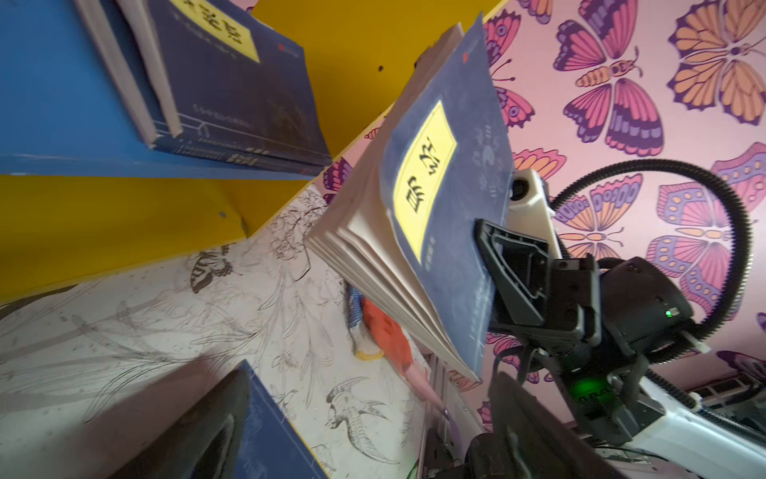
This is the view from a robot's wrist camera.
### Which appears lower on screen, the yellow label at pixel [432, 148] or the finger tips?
the finger tips

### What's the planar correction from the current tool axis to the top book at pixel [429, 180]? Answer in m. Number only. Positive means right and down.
[0.035, -0.047]

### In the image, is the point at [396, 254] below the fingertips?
no

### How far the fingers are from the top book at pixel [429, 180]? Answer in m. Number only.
0.099

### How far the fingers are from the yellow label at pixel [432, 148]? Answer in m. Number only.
0.116

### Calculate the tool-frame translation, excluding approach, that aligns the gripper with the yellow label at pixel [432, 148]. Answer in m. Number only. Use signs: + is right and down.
[0.038, -0.060]

